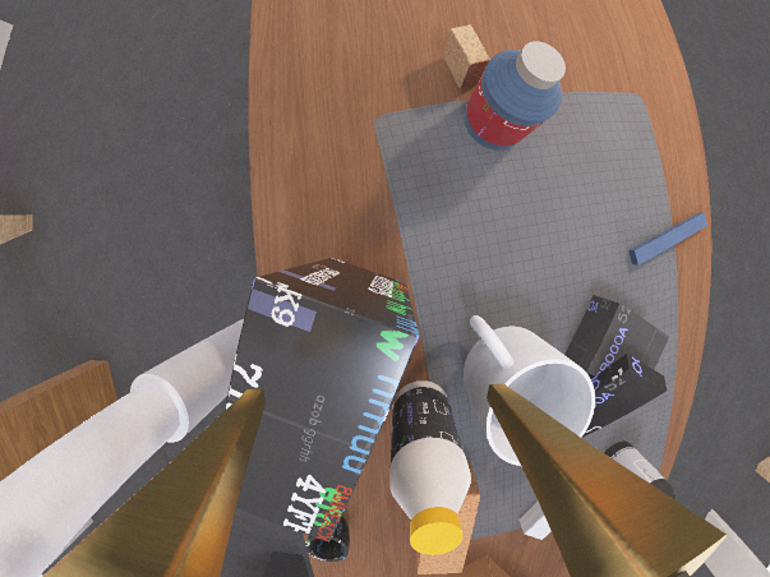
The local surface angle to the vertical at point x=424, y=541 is 90 degrees.
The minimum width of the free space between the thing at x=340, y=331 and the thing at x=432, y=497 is 0.028 metres.
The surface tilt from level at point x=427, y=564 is 1 degree.
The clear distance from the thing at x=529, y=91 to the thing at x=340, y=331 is 0.147 metres.
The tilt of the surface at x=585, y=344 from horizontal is 90 degrees.
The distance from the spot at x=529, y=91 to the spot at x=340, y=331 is 0.192 metres.
